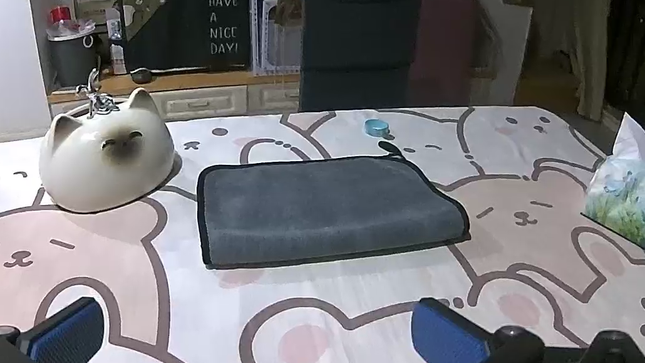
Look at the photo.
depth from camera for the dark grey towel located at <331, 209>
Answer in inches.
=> Looks like 21 in.
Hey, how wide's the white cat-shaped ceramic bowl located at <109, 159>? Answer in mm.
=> 115 mm wide.
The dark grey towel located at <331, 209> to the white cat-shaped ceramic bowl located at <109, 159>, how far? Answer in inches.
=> Just about 10 in.
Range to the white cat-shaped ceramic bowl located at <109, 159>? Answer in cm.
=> Estimated at 53 cm.
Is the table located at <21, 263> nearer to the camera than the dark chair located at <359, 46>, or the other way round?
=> The table sits closer.
